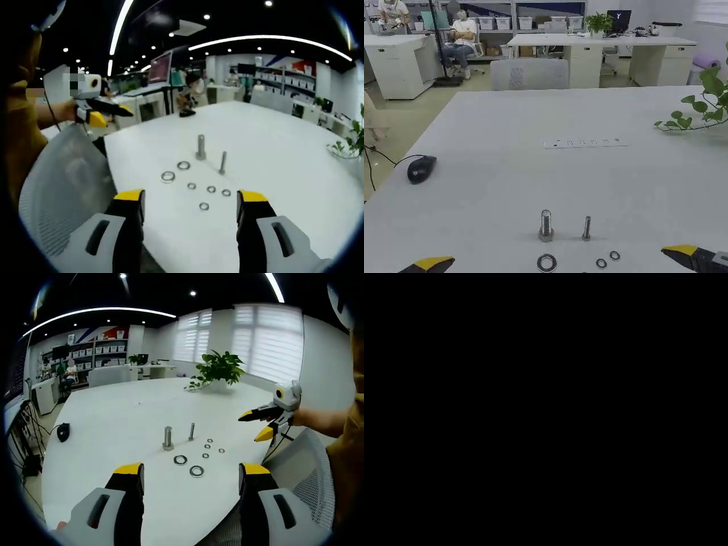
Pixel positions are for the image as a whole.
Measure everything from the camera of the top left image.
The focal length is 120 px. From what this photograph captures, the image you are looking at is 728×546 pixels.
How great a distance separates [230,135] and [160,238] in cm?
40.2

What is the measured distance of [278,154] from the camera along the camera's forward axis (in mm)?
308

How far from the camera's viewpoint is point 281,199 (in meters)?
0.17

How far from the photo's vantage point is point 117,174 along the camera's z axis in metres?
0.28

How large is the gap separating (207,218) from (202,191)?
2.47 inches

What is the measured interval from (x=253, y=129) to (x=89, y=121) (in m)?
0.58

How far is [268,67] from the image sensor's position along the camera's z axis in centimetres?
290.5

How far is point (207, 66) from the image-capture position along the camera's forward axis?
13.437 ft

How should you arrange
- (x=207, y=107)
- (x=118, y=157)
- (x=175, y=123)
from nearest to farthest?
1. (x=118, y=157)
2. (x=175, y=123)
3. (x=207, y=107)

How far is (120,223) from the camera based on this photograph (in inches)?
2.91

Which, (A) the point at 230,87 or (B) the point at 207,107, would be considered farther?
(A) the point at 230,87

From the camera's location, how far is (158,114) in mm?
2528

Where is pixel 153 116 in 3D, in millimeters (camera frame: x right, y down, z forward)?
(-729, -517, 2653)

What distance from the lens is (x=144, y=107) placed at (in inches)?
98.19

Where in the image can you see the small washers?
[204, 206]

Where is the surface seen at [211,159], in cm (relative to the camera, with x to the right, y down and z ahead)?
(7.0, 5.7, 32.4)

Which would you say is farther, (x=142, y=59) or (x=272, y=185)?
(x=142, y=59)

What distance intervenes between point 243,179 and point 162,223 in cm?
19.5
